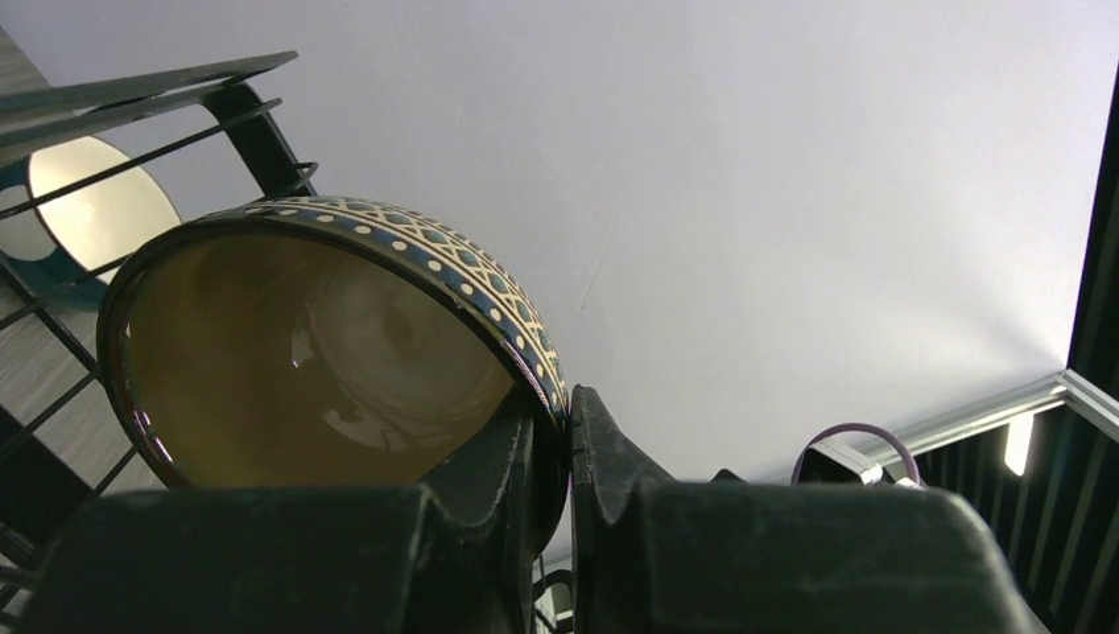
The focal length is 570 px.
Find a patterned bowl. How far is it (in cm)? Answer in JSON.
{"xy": [323, 337], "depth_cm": 16.7}
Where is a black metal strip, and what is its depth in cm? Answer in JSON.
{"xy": [265, 106], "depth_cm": 19.5}
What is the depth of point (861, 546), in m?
0.03
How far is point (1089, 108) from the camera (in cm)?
61.8
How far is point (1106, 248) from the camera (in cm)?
200.0
